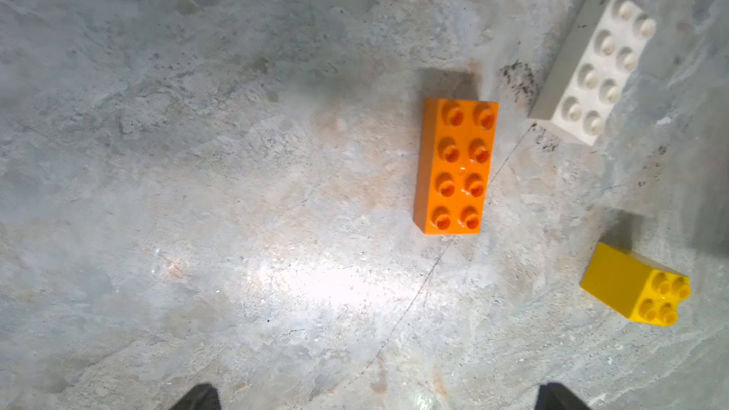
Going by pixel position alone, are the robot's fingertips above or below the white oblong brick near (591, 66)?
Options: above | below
below
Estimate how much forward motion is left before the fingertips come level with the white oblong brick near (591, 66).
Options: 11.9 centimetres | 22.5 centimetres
11.9 centimetres
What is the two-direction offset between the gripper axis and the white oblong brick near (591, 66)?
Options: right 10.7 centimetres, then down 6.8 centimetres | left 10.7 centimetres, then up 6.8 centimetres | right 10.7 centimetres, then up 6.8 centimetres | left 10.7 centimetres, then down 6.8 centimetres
right 10.7 centimetres, then up 6.8 centimetres
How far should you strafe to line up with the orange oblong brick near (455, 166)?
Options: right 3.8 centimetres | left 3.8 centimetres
right 3.8 centimetres
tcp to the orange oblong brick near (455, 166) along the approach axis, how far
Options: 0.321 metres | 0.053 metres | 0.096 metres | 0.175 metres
0.096 metres
